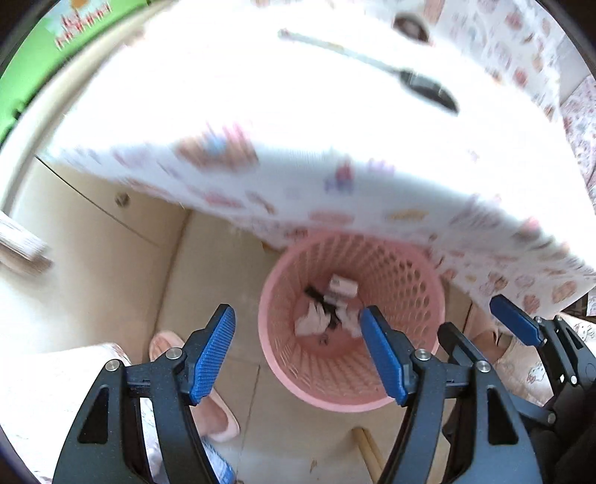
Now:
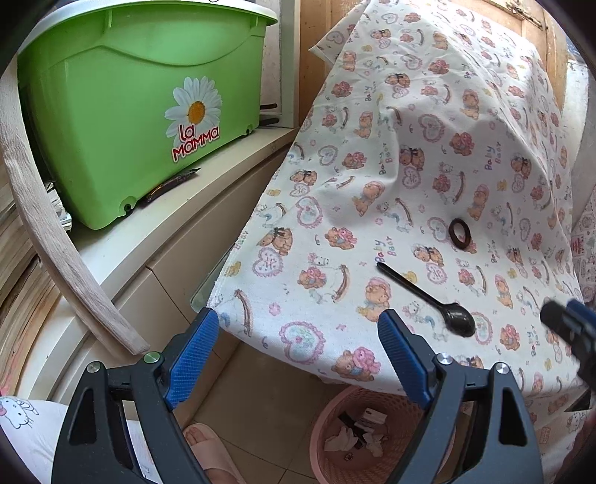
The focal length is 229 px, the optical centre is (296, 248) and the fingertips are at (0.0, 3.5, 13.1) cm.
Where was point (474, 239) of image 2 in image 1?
[434, 39]
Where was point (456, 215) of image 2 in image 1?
[403, 10]
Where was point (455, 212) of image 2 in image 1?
[400, 9]
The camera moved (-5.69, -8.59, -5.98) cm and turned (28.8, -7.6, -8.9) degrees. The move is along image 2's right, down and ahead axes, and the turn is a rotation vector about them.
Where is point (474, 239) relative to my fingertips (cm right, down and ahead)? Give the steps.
Match in image 1: (434, 39)
Lens distortion: too large to triangulate
Depth by eye ≈ 22.9 cm
Right of the camera ≈ 22.9 cm
Down from the camera ≈ -1.1 cm
From the fingertips = (right, down, depth) - fingertips = (22.9, -1.1, 22.9) - (0.0, 3.5, 13.1) = (22.9, -4.6, 9.8) cm
Would closing now pinch that exact spot? no
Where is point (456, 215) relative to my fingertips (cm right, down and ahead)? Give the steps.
Match in image 1: (403, 10)
Lens distortion: too large to triangulate
Depth by eye ≈ 23.6 cm
Right of the camera ≈ 20.3 cm
Down from the camera ≈ -4.2 cm
From the fingertips = (right, down, depth) - fingertips = (20.3, -4.2, 23.6) - (0.0, 3.5, 13.1) = (20.3, -7.7, 10.5) cm
Would closing now pinch that exact spot? no
